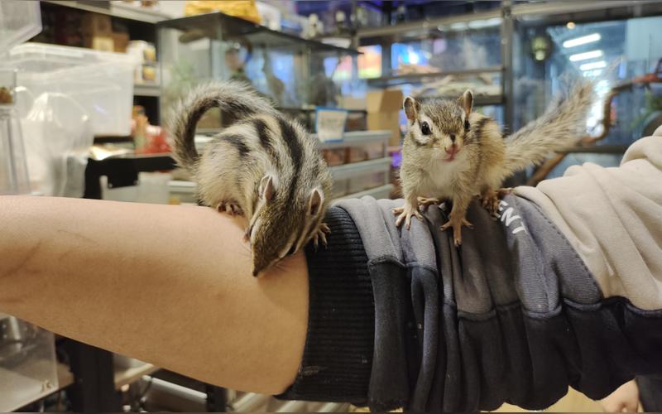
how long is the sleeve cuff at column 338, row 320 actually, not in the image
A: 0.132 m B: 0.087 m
B
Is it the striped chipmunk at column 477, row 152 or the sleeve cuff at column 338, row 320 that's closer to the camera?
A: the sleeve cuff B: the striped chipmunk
A
